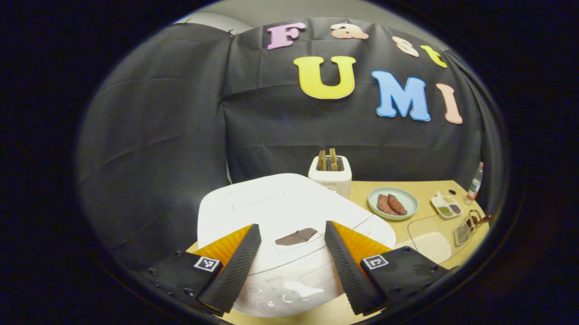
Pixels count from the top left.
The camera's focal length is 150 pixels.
From the lens, the spot at (172, 155) is about 0.591 metres away.
Out of the spot at (388, 171) and the pale plate at (392, 203), the one further from the camera is the spot at (388, 171).
Seen from the camera, the spot at (367, 202) lies at a depth of 0.513 metres.
The distance from the camera to the spot at (192, 101) is 0.655 metres.
The spot at (232, 150) appears at a camera distance of 0.948 metres.
